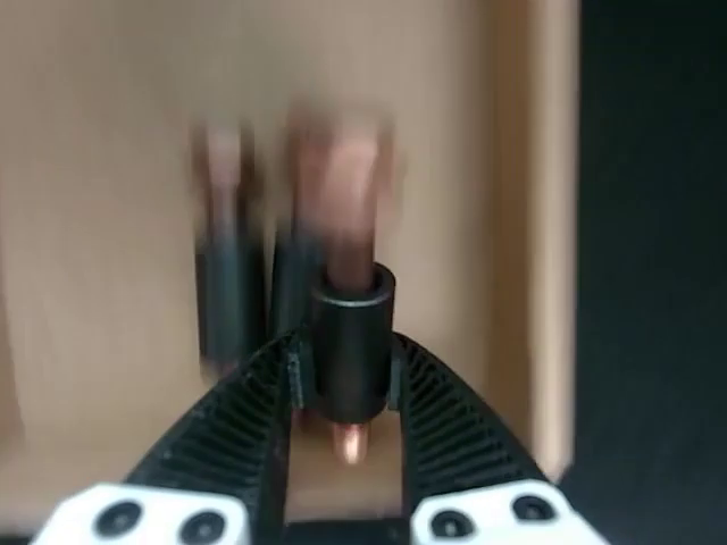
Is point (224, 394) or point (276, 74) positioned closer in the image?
point (224, 394)

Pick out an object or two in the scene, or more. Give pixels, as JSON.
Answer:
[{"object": "box", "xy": [535, 227]}]

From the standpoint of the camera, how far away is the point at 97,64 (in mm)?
151

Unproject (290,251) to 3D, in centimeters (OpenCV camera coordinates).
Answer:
(-1.9, -0.4, 14.6)

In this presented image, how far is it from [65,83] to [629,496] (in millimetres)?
201

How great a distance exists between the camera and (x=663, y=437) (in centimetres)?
14.6

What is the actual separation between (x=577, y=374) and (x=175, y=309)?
118 mm

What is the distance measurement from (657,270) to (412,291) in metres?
0.07

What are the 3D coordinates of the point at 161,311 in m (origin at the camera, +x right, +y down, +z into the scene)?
(-0.058, 0.014, 0.155)

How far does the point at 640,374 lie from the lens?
0.478 ft

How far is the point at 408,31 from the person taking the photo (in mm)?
145

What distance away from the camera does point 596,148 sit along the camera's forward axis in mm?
146

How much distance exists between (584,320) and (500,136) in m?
0.06

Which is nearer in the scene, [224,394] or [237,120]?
[224,394]

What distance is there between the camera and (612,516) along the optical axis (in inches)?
5.81

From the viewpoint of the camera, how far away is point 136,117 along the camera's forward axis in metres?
0.15

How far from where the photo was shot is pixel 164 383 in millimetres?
155
